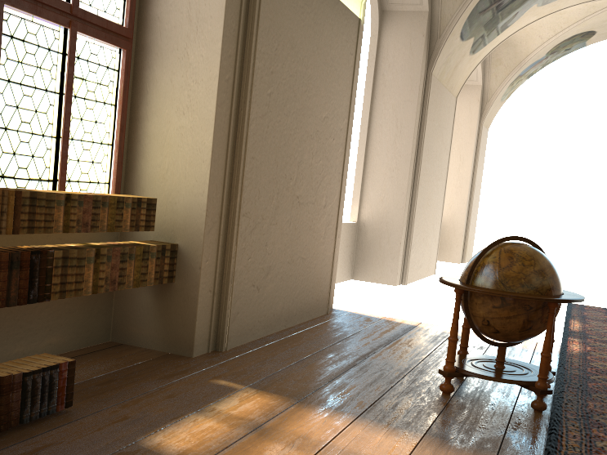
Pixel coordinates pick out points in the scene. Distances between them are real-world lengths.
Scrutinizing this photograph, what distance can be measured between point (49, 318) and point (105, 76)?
217cm

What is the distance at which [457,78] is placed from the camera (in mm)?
16235

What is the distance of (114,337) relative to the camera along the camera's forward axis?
697cm

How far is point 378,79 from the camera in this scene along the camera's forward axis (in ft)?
46.3

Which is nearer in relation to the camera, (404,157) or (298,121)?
(298,121)

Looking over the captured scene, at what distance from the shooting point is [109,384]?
556cm

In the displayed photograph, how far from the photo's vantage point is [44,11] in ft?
18.5

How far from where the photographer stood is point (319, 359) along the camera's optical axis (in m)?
7.11

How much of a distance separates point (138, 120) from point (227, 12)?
129 centimetres

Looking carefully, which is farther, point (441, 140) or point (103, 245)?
point (441, 140)

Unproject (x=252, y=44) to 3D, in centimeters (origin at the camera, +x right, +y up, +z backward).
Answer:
(-48, 171, -689)

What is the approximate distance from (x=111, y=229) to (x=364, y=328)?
13.9 ft

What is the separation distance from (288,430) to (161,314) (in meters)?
2.33

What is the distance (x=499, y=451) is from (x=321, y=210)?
15.6ft

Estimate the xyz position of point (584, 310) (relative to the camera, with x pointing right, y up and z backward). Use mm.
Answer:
(5174, -1517, -13173)

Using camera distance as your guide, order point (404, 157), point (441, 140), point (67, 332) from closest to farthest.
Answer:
point (67, 332) < point (404, 157) < point (441, 140)

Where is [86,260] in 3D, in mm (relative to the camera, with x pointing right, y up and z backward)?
(-1640, -248, -5501)

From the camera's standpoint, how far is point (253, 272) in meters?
7.50

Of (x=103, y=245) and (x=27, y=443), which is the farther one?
(x=103, y=245)

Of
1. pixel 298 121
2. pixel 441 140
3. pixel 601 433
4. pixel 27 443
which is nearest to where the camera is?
pixel 27 443

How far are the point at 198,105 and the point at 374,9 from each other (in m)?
8.19

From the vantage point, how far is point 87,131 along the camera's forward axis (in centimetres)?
633

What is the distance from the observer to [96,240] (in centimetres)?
663
